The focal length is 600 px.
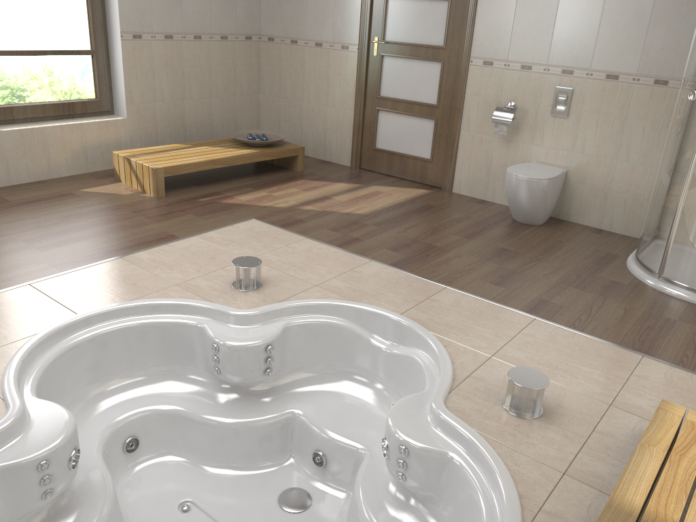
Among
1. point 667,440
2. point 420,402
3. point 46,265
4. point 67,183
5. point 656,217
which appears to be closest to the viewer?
point 667,440

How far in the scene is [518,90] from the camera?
4.43 metres

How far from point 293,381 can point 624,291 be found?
187cm

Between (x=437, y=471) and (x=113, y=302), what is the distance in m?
1.68

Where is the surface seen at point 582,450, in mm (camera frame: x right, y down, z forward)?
(800, 645, 2054)

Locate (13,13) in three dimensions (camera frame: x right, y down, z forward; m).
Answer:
(-2.37, -1.76, 4.28)

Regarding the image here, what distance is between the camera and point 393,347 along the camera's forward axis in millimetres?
2848

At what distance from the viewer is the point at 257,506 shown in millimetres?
2566

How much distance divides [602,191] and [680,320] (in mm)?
1460

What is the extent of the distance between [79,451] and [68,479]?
3.7 inches

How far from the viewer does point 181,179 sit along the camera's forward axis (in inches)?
191

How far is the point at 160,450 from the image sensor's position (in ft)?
9.19

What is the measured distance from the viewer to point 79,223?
377cm

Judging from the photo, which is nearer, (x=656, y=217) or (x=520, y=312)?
(x=520, y=312)

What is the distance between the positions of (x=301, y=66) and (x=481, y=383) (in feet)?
13.4

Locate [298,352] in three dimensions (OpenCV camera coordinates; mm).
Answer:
(-240, 445, 2936)

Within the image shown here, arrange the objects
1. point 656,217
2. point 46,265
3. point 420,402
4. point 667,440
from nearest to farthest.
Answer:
point 667,440 < point 420,402 < point 46,265 < point 656,217

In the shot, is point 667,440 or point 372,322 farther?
point 372,322

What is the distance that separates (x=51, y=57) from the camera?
4.56 meters

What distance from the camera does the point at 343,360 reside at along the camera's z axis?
2.98 metres

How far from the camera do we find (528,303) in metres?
3.10

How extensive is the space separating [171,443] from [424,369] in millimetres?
1231

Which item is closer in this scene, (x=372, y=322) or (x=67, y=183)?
(x=372, y=322)
